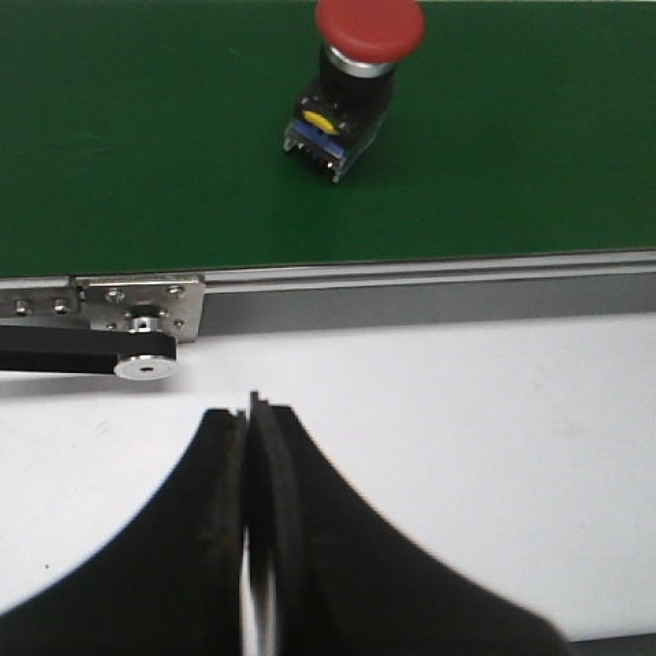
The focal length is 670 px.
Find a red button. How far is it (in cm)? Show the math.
Position in the image: (372, 30)
Edge pixels: (321, 31), (424, 31)
Apparent size = 424 - 321 = 103 px
Real size: about 3.5 cm
Depth = focal length * real size / apparent size = 670 * 3.5 / 103 = 22.8 cm
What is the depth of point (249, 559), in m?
0.113
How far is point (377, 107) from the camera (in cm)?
26.5
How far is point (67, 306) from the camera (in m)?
0.273
